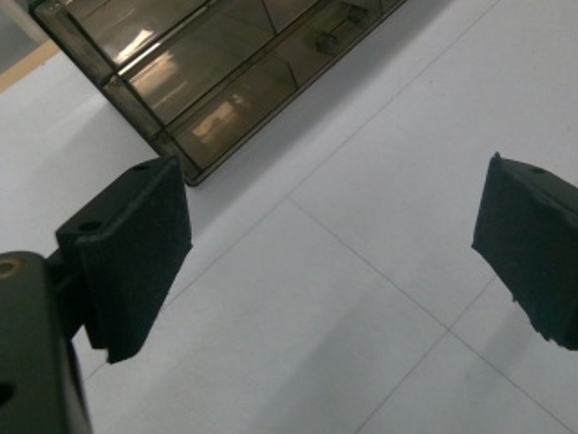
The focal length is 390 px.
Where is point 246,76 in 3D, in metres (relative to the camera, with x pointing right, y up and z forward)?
(-0.021, 0.069, 0.195)

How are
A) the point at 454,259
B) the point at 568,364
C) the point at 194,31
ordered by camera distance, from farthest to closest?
the point at 194,31 > the point at 454,259 > the point at 568,364

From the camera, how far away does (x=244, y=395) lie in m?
0.146

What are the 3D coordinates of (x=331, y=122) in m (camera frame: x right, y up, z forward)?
(0.022, 0.049, 0.203)

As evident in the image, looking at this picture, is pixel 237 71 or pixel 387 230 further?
pixel 237 71

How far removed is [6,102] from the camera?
33.4 centimetres

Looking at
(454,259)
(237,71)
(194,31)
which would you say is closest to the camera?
(454,259)

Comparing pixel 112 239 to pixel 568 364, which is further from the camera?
pixel 568 364

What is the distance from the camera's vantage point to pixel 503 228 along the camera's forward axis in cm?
8.8

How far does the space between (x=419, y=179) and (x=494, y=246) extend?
0.082 metres

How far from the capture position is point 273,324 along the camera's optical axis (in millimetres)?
157

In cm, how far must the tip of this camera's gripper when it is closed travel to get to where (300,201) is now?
7.6

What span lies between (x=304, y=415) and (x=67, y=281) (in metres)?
0.097

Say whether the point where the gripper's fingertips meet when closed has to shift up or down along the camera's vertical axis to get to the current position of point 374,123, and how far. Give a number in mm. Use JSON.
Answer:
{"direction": "up", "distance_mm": 42}

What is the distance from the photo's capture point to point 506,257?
0.087 meters

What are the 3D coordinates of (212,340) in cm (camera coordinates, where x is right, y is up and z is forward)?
(-3.1, -5.1, 16.2)

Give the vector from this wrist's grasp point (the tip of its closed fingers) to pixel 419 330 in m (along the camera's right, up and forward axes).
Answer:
(0.037, -0.045, 0.030)

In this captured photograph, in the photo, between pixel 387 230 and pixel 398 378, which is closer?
pixel 398 378

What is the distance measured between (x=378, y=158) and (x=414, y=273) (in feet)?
0.196

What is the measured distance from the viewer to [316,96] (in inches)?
8.49

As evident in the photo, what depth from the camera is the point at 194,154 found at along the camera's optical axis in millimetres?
200

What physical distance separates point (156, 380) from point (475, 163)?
160 millimetres

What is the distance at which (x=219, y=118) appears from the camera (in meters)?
0.198

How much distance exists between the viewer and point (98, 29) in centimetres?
14.5

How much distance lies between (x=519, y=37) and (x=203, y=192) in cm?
17.9

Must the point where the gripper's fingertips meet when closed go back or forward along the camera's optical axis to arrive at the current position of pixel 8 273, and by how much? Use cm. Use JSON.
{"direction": "back", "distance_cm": 3.9}
